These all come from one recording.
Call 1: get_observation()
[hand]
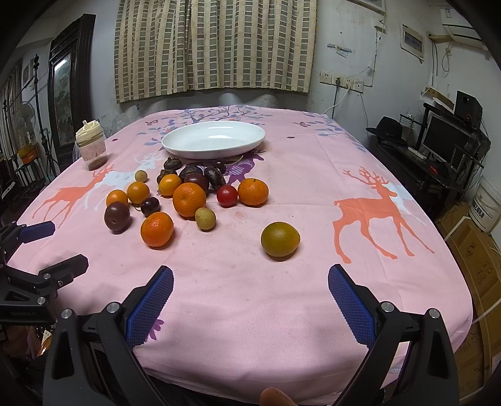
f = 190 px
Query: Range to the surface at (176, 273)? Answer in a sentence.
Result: Relative to the camera, the surface at (176, 273) sits at a depth of 176mm.
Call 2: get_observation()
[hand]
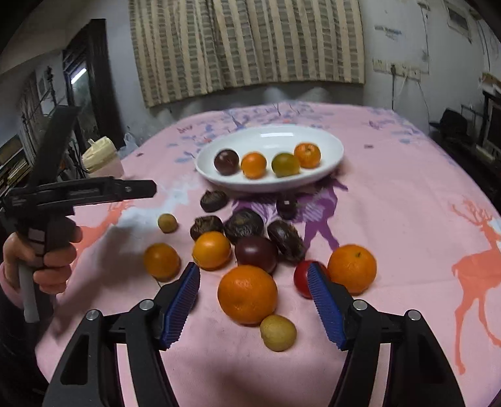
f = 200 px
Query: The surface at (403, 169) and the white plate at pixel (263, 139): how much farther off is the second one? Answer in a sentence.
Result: Subtracting the depth of the surface at (403, 169) from that of the white plate at pixel (263, 139) gives 152mm.
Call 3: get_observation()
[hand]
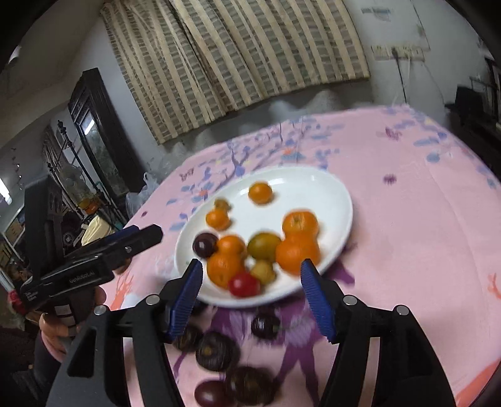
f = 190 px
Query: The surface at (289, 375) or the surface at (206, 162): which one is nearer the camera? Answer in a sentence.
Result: In the depth comparison of the surface at (289, 375) and the surface at (206, 162), the closer one is the surface at (289, 375).
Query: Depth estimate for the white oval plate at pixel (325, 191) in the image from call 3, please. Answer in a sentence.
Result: From where the picture was taken, the white oval plate at pixel (325, 191) in the image from call 3 is about 262mm away.
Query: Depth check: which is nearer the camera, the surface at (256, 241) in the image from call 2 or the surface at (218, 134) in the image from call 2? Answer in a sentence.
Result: Looking at the surface at (256, 241) in the image from call 2 and the surface at (218, 134) in the image from call 2, what sits nearer the lens is the surface at (256, 241) in the image from call 2.
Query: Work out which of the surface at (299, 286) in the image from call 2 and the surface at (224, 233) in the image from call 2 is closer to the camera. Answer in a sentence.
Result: Of the two, the surface at (299, 286) in the image from call 2 and the surface at (224, 233) in the image from call 2, the one nearest the camera is the surface at (299, 286) in the image from call 2.
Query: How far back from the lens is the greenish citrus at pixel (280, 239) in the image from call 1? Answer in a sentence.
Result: The greenish citrus at pixel (280, 239) in the image from call 1 sits 191mm from the camera.
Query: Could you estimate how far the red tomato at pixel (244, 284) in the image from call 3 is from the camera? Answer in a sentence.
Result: The range from the camera to the red tomato at pixel (244, 284) in the image from call 3 is 175mm.
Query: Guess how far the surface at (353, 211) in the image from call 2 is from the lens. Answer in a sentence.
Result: Seen from the camera, the surface at (353, 211) in the image from call 2 lies at a depth of 224mm.
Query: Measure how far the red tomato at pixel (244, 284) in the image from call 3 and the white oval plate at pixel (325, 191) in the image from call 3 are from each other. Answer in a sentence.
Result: The vector from the red tomato at pixel (244, 284) in the image from call 3 to the white oval plate at pixel (325, 191) in the image from call 3 has a length of 173mm.
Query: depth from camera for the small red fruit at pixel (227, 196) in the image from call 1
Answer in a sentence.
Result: From the lens, the small red fruit at pixel (227, 196) in the image from call 1 is about 264mm away.
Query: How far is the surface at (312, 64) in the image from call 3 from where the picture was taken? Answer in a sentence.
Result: In camera coordinates, the surface at (312, 64) in the image from call 3 has a depth of 726mm.
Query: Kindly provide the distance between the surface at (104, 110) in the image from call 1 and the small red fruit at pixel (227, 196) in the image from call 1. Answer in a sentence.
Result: The small red fruit at pixel (227, 196) in the image from call 1 lies at a distance from the surface at (104, 110) in the image from call 1 of about 1774mm.
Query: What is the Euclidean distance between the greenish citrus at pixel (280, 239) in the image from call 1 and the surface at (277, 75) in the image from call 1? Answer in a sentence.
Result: The straight-line distance between the greenish citrus at pixel (280, 239) in the image from call 1 and the surface at (277, 75) in the image from call 1 is 1123mm.
